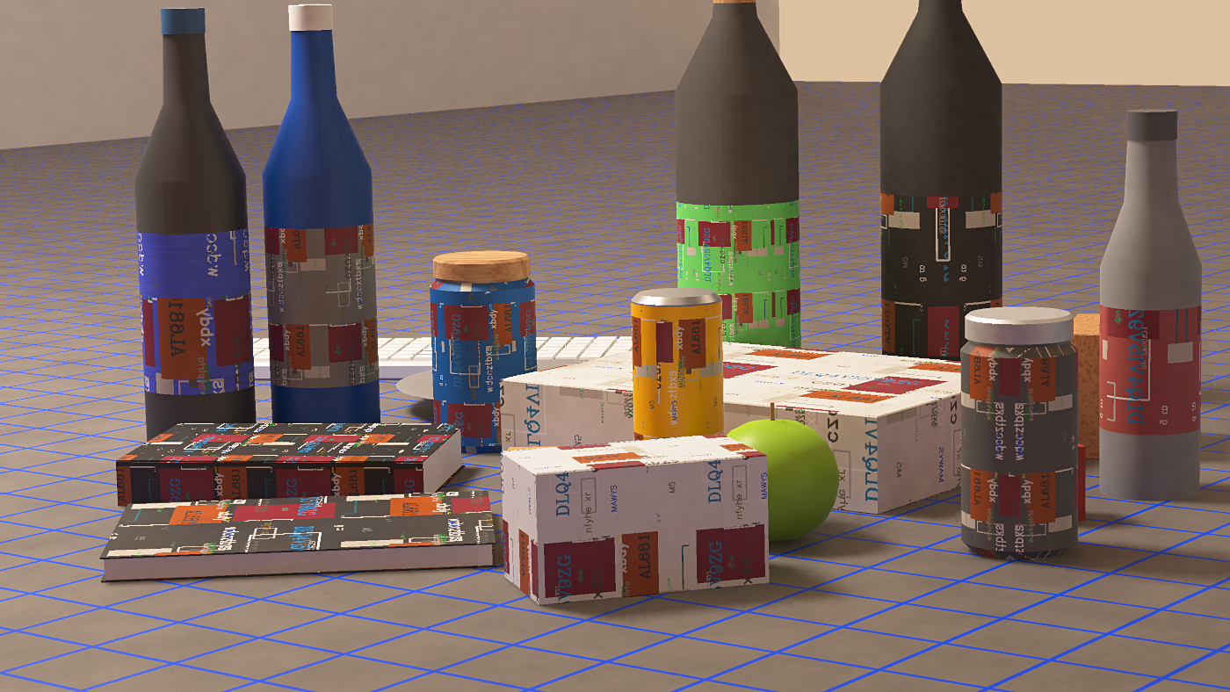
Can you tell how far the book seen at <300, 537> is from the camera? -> From where the picture was taken, the book seen at <300, 537> is about 1.48 meters away.
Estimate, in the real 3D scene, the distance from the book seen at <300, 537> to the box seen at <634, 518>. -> The direct distance between the book seen at <300, 537> and the box seen at <634, 518> works out to 0.21 meters.
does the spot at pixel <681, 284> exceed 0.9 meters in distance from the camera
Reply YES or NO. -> YES
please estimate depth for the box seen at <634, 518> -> The range from the camera to the box seen at <634, 518> is 1.37 meters.
